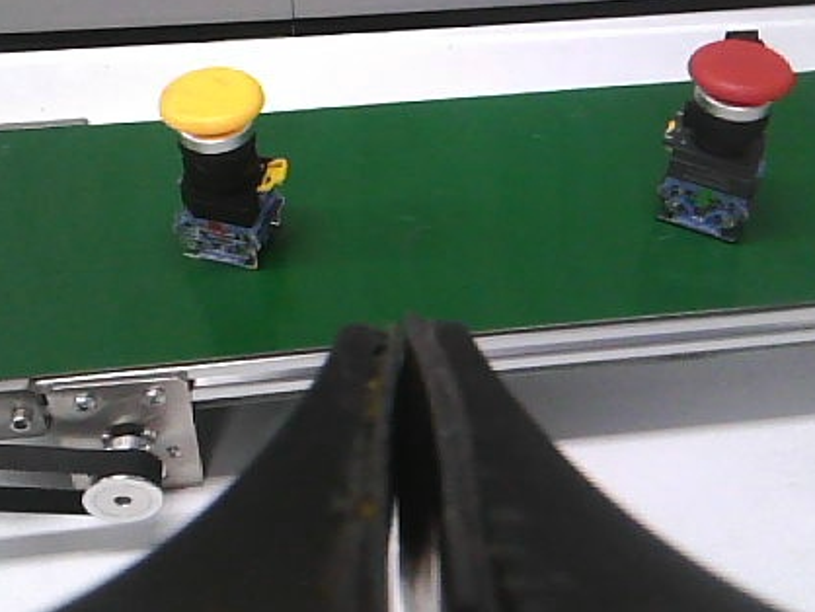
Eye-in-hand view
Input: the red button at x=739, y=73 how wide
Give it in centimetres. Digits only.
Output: 3.7
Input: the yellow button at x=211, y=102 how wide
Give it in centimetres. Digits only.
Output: 3.6
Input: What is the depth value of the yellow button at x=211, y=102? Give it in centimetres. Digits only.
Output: 34.2
